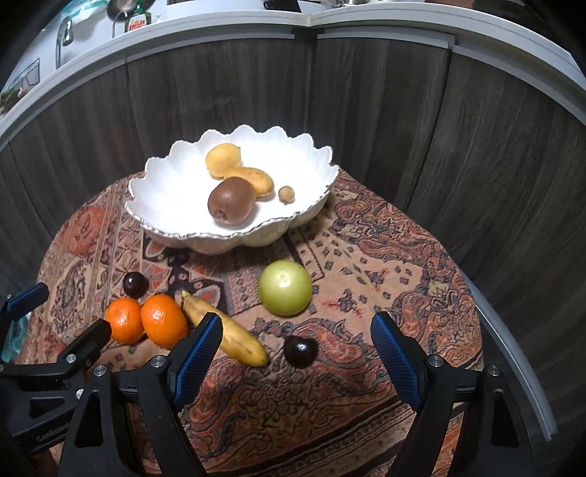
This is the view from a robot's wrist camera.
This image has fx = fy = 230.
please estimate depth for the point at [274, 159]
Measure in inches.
13.9 inches
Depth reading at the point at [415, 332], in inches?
7.3 inches
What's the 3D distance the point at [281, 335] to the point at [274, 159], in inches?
11.1 inches
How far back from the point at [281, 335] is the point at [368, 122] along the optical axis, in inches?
7.1 inches
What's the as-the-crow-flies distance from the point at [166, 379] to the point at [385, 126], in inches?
17.2 inches
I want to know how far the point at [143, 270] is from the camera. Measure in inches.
8.8 inches
